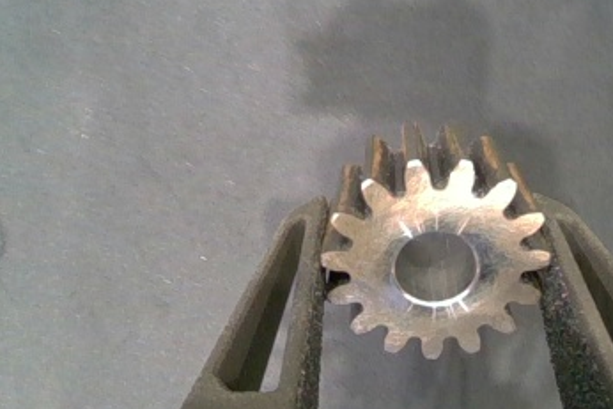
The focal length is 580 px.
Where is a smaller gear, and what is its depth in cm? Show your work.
Position in the image: (434, 259)
Opposite edges: (329, 222), (545, 265)
Size in the image = √((545 − 329)² + (265 − 222)²) = 220 px
Physical size ≈ 3.9 cm
Distance = focal length × physical size / size in the image = 580 × 3.9 / 220 = 10.3 cm
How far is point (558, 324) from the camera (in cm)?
9.7
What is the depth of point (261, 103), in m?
0.191
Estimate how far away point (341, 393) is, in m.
0.228
